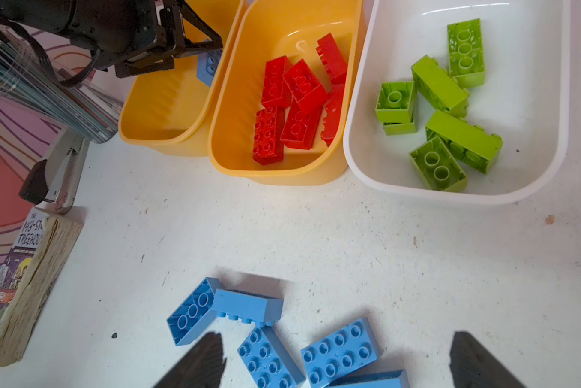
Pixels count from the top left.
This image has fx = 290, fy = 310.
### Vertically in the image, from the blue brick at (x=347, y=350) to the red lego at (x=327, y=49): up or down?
Up

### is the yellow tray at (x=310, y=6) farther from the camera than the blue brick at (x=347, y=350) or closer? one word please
Farther

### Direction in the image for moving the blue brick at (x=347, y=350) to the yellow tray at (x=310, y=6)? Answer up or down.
Up

